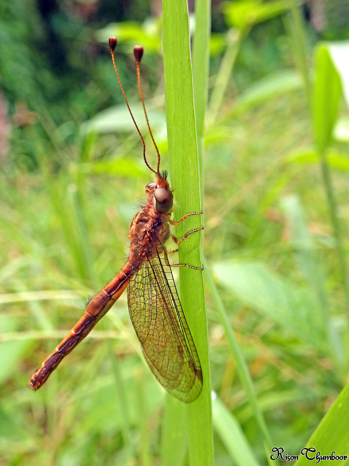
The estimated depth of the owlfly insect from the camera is 7.1 cm.
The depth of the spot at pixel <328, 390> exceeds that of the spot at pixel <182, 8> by 4.3 cm.
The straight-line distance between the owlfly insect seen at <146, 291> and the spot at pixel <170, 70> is 3.2 cm.
